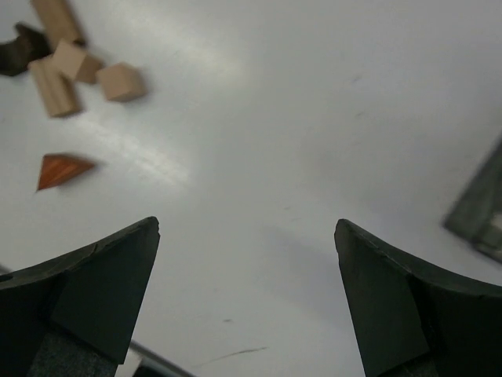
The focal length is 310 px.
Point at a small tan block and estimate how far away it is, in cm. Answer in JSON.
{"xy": [121, 80], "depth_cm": 30.0}
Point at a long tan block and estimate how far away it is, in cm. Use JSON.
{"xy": [56, 90], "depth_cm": 32.2}
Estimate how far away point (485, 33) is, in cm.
28.9
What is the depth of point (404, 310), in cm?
7.9
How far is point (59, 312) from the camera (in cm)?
7.6
